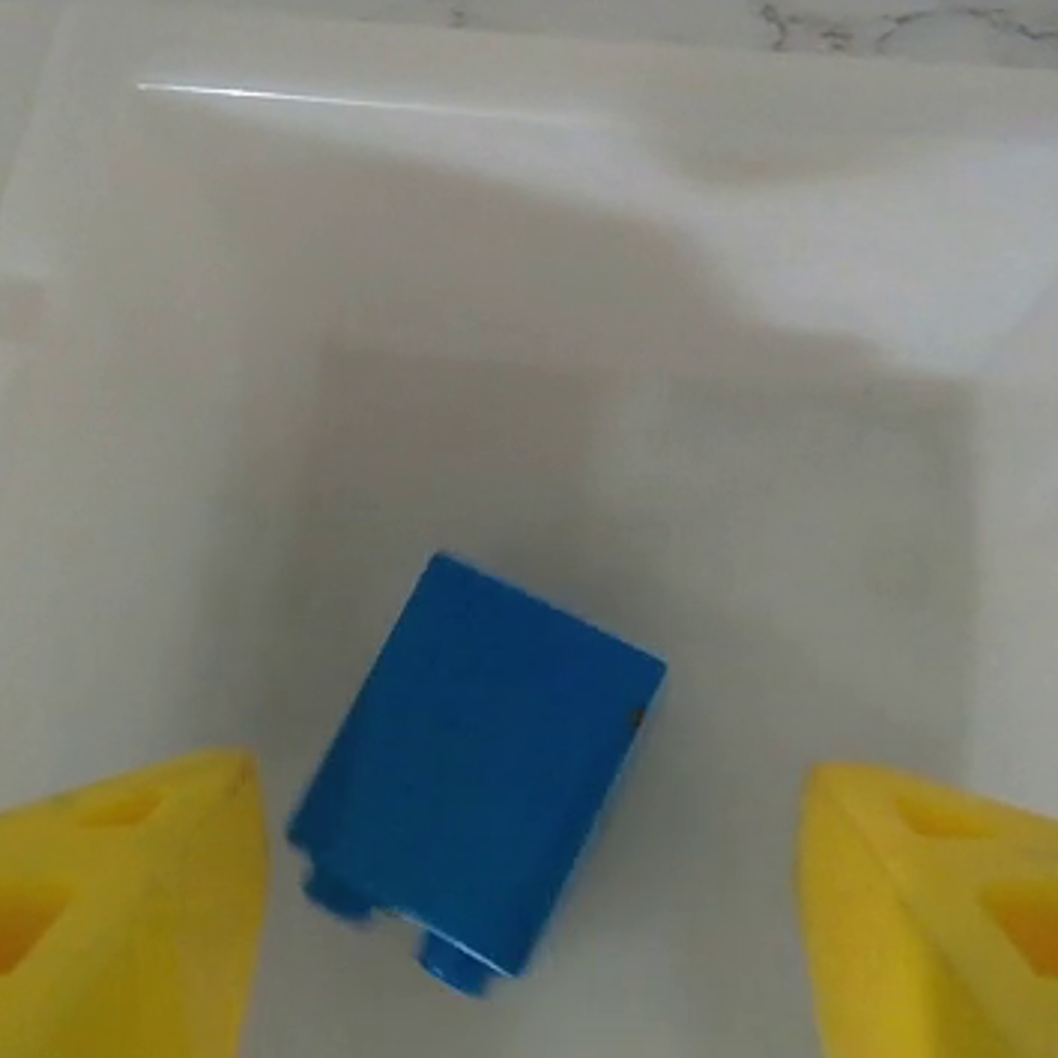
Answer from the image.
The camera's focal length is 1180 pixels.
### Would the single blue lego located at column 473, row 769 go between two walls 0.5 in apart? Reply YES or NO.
NO.

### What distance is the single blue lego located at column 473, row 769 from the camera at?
137 mm.

